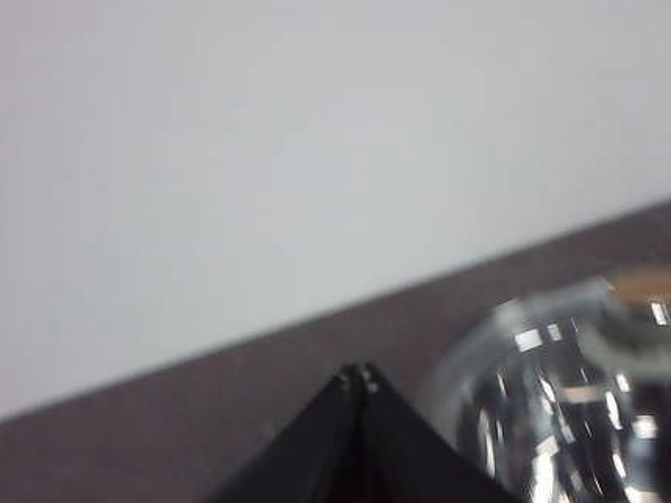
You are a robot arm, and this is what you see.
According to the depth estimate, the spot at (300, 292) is 34.1 in from the camera.
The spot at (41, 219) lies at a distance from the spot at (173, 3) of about 10.3 in.
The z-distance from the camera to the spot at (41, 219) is 29.7 in.
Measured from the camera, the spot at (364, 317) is 32.5 in away.
